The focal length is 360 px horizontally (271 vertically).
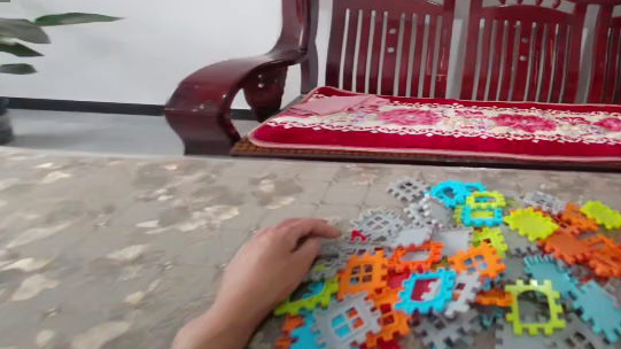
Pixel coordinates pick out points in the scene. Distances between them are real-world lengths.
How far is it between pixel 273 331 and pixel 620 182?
0.52m

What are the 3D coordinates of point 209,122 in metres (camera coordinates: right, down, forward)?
(-0.222, -0.164, 0.992)

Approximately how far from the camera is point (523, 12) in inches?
39.43

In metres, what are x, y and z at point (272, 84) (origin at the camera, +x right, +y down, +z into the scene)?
(-0.129, -0.354, 1.202)

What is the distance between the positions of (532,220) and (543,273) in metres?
0.08

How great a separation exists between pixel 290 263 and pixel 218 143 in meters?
0.68

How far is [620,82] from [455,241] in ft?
3.94

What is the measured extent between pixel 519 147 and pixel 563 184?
0.34m

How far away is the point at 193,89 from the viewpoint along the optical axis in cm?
98.5

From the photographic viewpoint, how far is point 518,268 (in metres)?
0.40

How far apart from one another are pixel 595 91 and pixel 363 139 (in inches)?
36.50

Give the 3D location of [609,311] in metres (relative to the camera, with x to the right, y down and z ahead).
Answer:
(0.280, 0.187, 0.350)

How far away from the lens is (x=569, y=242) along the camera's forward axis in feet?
1.31

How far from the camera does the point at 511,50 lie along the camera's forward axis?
108.0 centimetres

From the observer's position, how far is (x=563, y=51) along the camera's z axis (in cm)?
103.2

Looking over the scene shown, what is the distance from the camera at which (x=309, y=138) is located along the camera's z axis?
981mm

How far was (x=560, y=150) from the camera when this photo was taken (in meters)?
0.80

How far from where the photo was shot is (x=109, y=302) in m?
0.51
